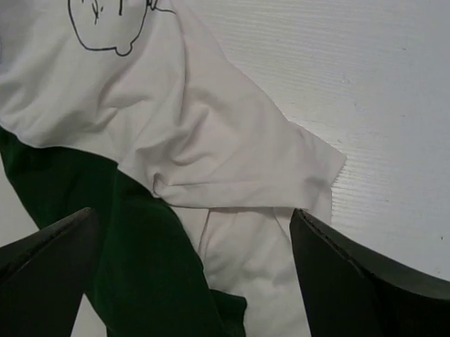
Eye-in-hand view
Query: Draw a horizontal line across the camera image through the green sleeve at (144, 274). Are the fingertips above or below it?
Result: above
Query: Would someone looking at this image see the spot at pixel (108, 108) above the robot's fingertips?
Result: yes
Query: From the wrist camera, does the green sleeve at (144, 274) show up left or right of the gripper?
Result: left
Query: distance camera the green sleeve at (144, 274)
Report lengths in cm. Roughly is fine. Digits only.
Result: 27
